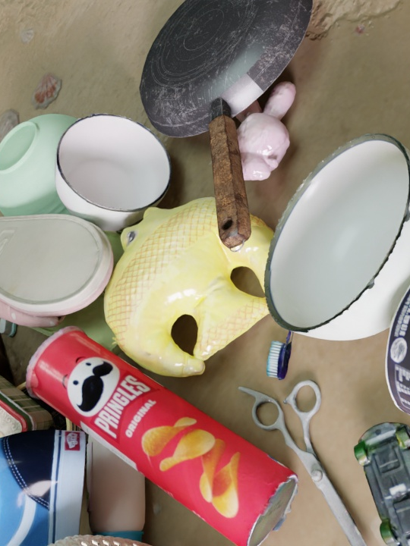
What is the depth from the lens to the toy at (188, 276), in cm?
61.1
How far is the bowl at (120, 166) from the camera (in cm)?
69.7
